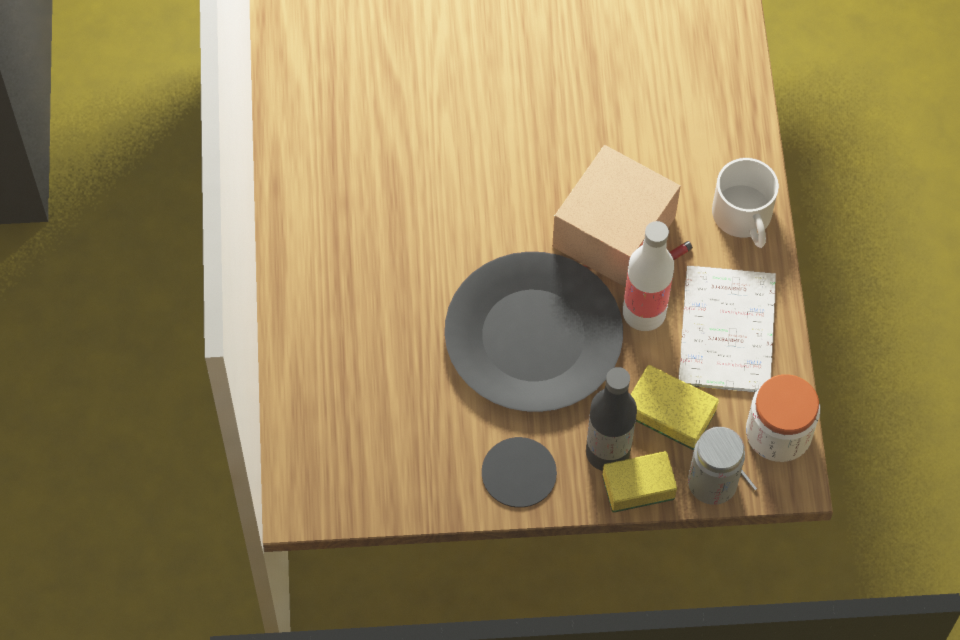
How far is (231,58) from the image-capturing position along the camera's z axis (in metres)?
3.039

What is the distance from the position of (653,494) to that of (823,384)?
34.57 inches

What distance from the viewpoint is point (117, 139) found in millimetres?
4148

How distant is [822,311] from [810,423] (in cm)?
90.5

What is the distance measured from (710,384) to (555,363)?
21.2cm

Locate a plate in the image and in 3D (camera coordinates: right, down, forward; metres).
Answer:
[533, 331], at (0.073, 0.016, 3.290)

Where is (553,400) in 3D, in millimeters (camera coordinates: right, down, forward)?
(99, 108, 3231)

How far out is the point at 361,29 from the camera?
11.524 feet

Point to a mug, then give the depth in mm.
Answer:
(745,199), 3386 mm

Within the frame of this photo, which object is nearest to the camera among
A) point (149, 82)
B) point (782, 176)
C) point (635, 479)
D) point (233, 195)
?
point (233, 195)

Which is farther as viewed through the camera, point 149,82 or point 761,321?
point 149,82

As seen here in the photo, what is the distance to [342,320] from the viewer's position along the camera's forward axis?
10.826 ft

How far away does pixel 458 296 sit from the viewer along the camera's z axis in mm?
3297

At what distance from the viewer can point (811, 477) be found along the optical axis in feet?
10.501

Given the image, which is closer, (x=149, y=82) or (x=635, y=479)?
(x=635, y=479)

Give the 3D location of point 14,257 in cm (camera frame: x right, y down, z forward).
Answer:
(-78.5, -10.5, 404.3)

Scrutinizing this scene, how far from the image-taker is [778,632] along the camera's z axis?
2534 mm

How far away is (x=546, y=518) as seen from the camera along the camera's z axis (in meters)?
3.172

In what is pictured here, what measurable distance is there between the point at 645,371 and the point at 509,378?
0.185 metres
